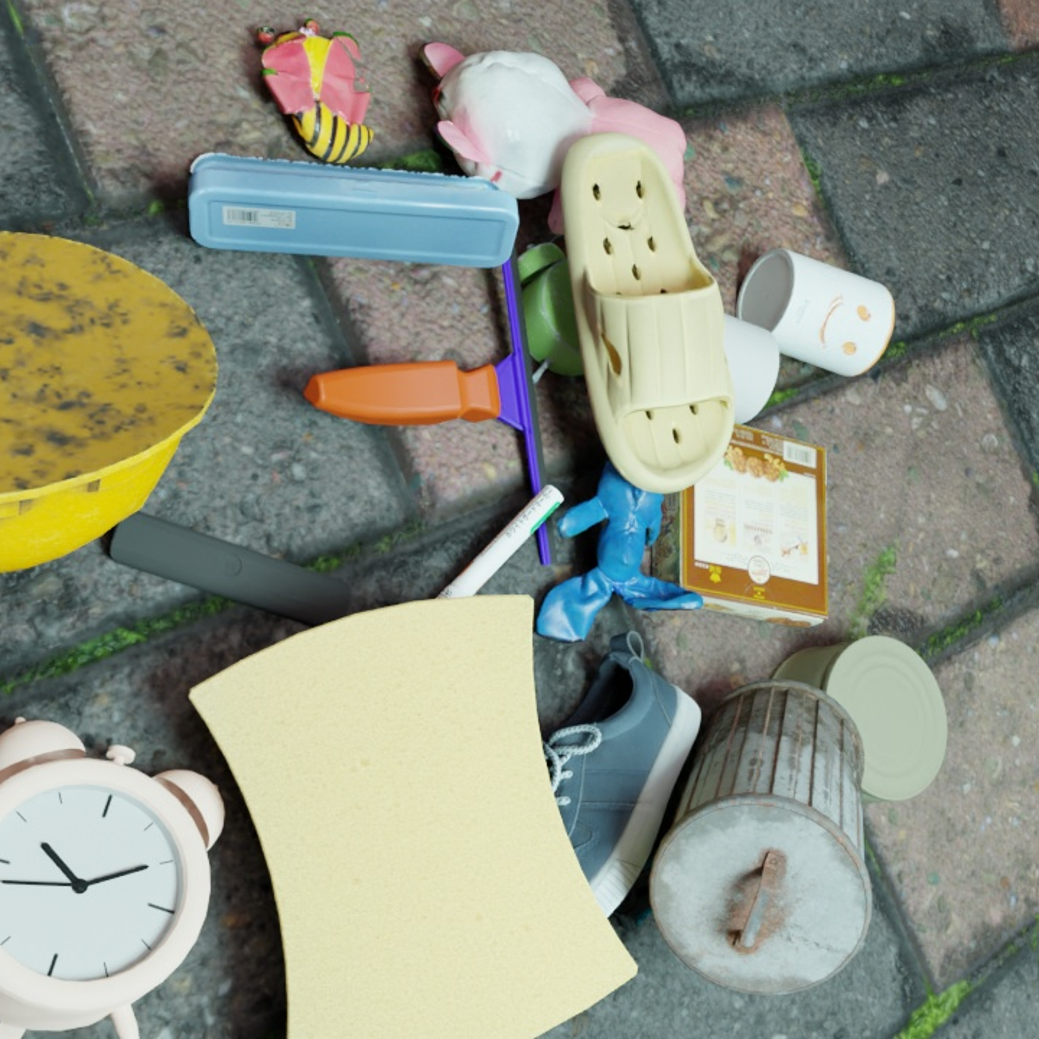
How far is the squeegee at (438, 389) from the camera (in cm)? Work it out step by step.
Opposite edges: (304, 387), (531, 387)
Physical size across the view ≈ 15.3 cm
Size in the image = 531 - 304 = 227 px
Focal length ≈ 1320 px
Depth = focal length × physical size / size in the image = 1320 × 15.3 / 227 = 89.0 cm
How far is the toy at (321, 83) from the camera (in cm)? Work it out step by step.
Opposite edges: (307, 19), (340, 164)
Physical size across the view ≈ 10.2 cm
Size in the image = √((340 - 307)² + (164 - 19)²) = 149 px
Depth = focal length × physical size / size in the image = 1320 × 10.2 / 149 = 90.4 cm
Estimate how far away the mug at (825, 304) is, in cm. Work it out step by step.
Opposite edges: (740, 285), (890, 340)
Physical size across the view ≈ 13.2 cm
Size in the image = √((890 - 740)² + (340 - 285)²) = 160 px
Depth = focal length × physical size / size in the image = 1320 × 13.2 / 160 = 108.9 cm
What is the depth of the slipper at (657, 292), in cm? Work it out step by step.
Opposite edges: (623, 135), (676, 493)
Physical size across the view ≈ 25.0 cm
Size in the image = √((676 - 623)² + (493 - 135)²) = 362 px
Depth = focal length × physical size / size in the image = 1320 × 25.0 / 362 = 91.2 cm
